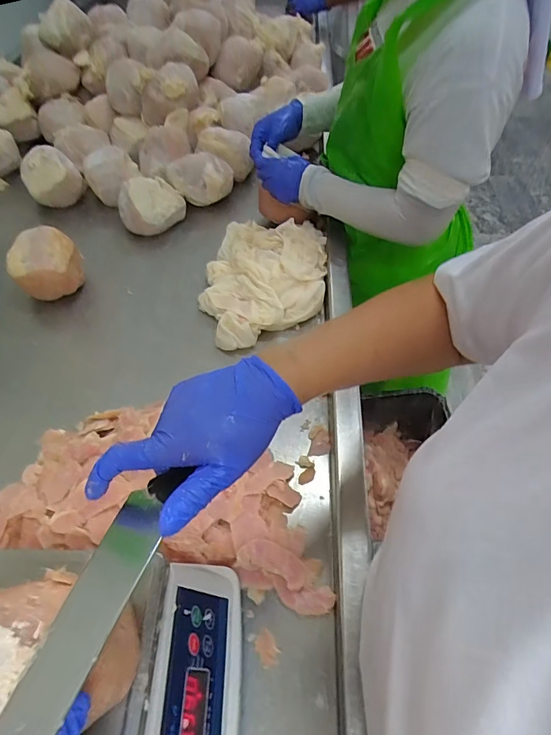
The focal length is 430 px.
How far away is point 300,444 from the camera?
61.1 cm

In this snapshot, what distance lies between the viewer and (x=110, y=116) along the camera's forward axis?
110.3cm

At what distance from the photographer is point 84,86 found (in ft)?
3.845

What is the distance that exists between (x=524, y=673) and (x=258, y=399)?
205 mm

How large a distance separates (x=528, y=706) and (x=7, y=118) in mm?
1480

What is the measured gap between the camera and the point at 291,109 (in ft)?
2.862

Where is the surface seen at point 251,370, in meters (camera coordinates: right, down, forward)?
(-0.019, 0.003, 0.333)

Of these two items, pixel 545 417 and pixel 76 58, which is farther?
pixel 76 58

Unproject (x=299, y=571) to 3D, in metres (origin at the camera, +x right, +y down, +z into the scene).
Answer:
(0.028, 0.234, 0.496)

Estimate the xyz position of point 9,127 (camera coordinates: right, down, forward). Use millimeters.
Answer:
(-697, -630, 1136)

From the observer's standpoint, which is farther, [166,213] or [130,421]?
[166,213]

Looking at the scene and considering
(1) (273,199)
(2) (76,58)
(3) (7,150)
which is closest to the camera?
(1) (273,199)

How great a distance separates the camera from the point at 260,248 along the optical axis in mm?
802

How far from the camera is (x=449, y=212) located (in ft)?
2.160

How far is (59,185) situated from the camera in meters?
0.931

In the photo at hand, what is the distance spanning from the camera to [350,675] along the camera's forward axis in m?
0.406

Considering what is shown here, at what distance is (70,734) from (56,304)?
2.347ft

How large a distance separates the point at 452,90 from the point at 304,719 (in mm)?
751

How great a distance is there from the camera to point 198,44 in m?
1.136

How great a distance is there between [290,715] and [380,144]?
81.4 cm

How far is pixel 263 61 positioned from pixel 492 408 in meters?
1.387

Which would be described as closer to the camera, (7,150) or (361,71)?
(361,71)

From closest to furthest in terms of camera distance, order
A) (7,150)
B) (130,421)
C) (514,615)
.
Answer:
(514,615), (130,421), (7,150)
